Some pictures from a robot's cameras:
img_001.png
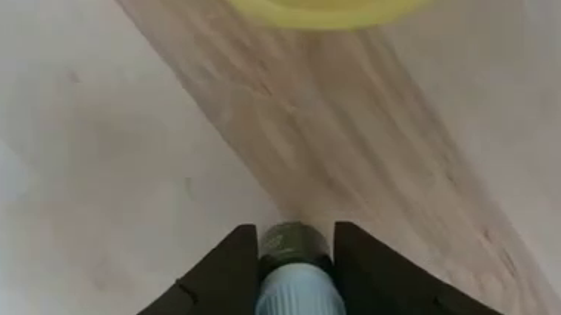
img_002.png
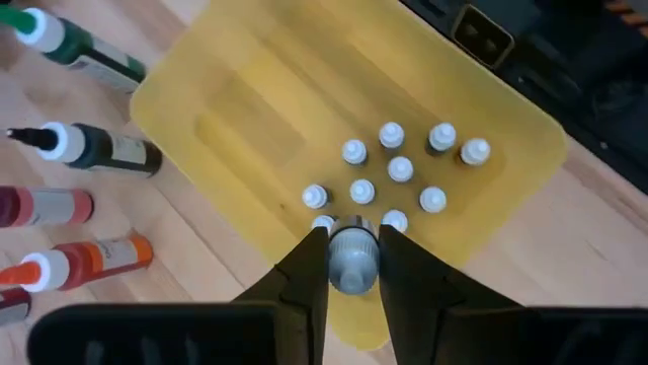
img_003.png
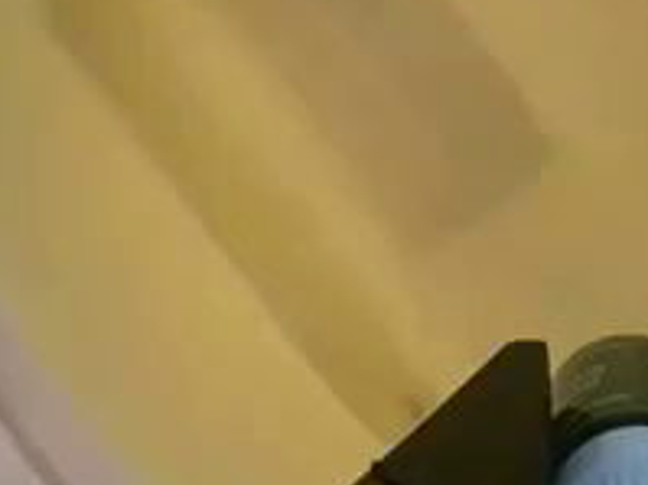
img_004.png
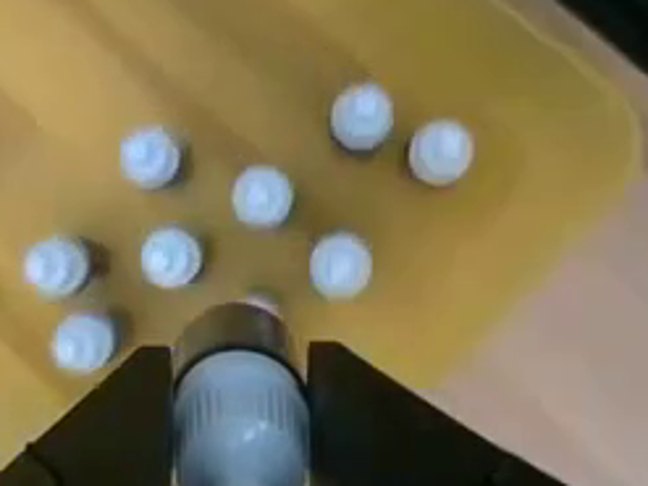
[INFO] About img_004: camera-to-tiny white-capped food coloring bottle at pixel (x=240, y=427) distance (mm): 99
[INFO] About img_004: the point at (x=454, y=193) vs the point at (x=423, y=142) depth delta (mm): 39
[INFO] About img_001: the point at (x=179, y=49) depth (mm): 115
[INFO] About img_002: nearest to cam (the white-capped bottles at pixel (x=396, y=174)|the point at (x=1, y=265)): white-capped bottles at pixel (x=396, y=174)
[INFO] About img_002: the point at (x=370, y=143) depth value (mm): 276
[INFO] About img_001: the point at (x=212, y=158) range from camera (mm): 121
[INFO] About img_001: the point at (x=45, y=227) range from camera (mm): 121
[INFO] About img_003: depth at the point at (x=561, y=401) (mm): 101
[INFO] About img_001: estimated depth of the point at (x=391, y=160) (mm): 124
